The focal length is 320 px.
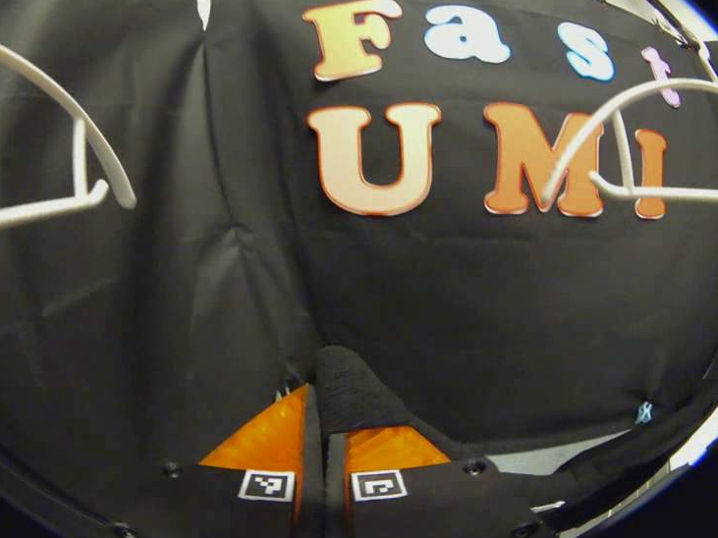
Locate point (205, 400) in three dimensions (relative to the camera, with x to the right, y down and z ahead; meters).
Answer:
(-0.408, 0.427, 0.729)

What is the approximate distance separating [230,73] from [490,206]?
37.60 inches

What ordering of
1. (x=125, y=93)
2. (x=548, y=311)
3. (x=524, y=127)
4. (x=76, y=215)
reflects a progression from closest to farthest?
1. (x=76, y=215)
2. (x=125, y=93)
3. (x=524, y=127)
4. (x=548, y=311)

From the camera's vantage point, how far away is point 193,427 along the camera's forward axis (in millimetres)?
661

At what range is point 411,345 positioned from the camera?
0.977 metres

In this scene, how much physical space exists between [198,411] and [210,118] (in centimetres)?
101.0

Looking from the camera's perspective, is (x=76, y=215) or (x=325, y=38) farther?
(x=325, y=38)

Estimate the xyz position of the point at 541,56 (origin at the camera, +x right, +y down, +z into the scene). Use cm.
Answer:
(59.3, -70.0, 61.7)

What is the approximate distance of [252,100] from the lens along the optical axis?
2.746 feet

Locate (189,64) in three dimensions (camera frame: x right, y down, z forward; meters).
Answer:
(-0.505, -0.707, 0.658)

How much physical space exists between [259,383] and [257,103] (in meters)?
1.072

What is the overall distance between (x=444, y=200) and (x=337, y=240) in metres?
0.338

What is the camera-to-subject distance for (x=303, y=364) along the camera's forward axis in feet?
3.661

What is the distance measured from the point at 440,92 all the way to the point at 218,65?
28.81 inches

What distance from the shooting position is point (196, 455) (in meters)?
0.646

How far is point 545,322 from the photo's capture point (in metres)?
0.859

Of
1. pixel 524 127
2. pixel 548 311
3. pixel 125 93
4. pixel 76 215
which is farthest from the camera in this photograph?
pixel 548 311

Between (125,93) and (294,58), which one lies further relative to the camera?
(294,58)

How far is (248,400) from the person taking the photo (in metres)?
0.913

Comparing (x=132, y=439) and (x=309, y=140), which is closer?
(x=132, y=439)

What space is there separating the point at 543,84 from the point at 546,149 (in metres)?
0.235

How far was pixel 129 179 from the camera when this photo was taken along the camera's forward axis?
0.512m

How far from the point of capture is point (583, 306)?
819 mm
